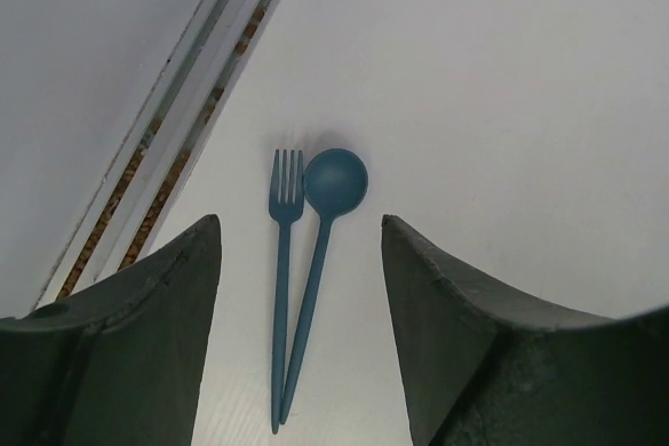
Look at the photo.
fingertip plane to the blue spoon at (334, 181):
9.7 cm
remaining stroke from the fingertips to the blue fork at (280, 286):
4.6 cm
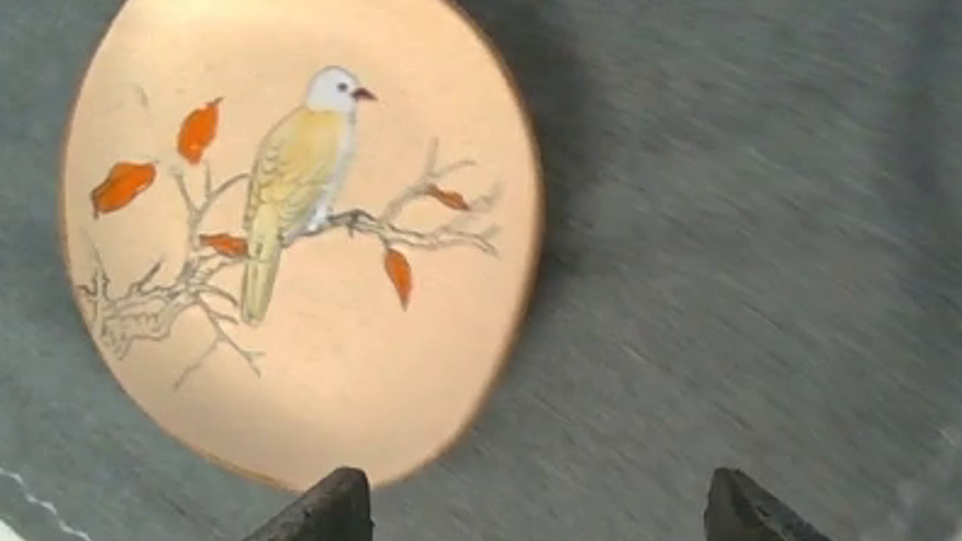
fingertip plane to the plate at (303, 205):
19.4 cm
remaining stroke from the fingertips to the cloth at (785, 162):
16.3 cm
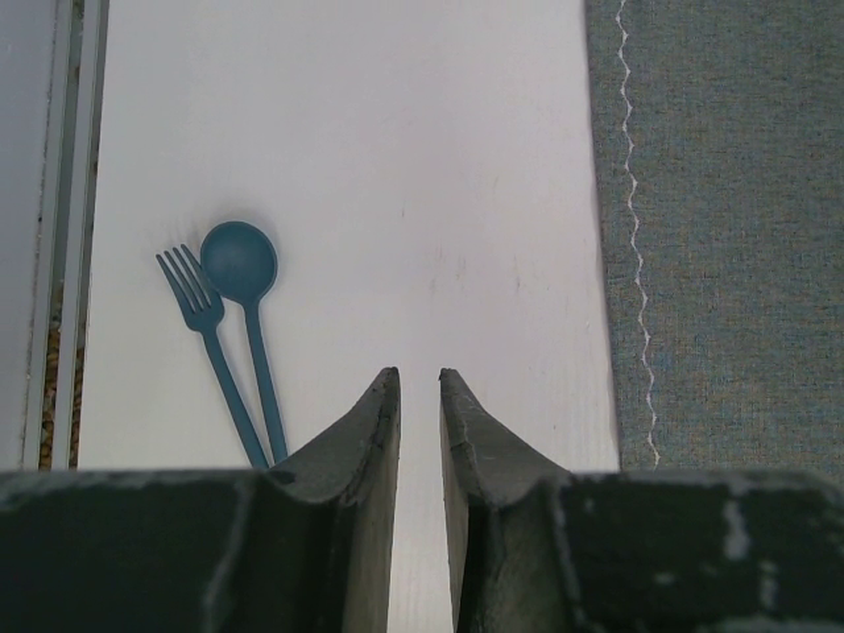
fingertip plane to the cloth at (725, 198):
16.4 cm
remaining stroke from the fingertips to the blue fork at (199, 318):
10.5 cm
